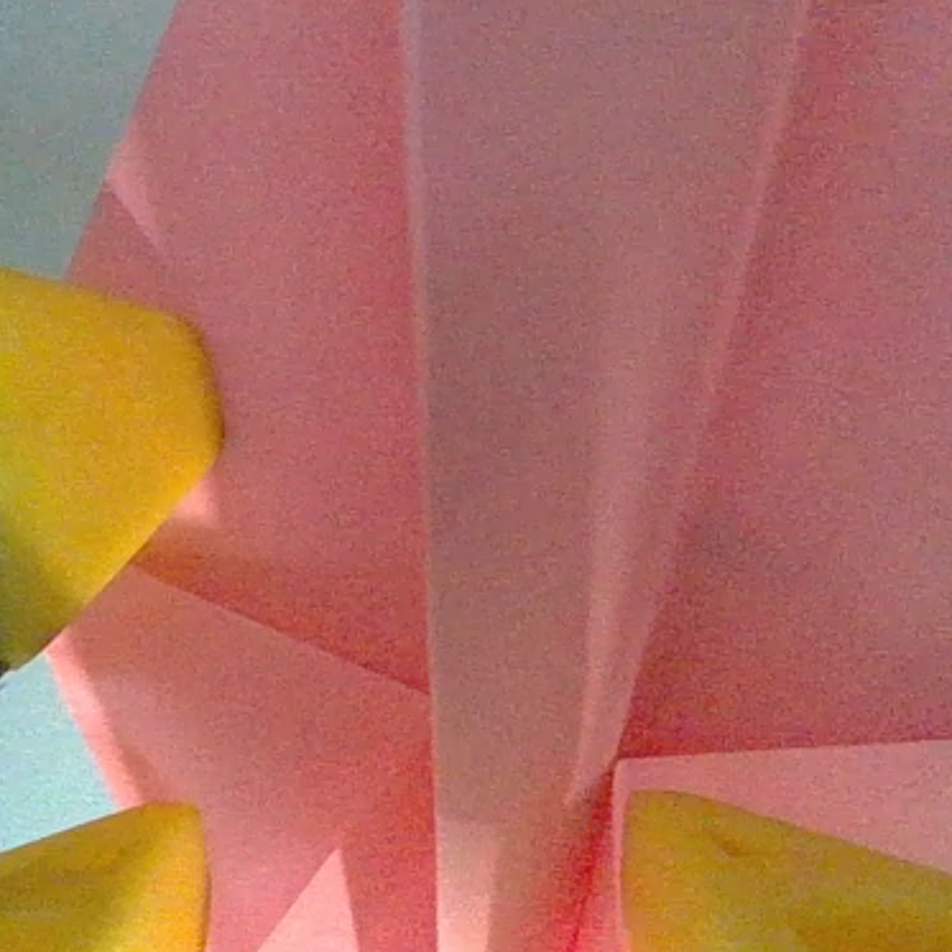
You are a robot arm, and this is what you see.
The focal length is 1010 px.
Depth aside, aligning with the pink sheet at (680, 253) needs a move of 0.02 m to the right and 0.05 m up.
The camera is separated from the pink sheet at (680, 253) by 0.08 m.
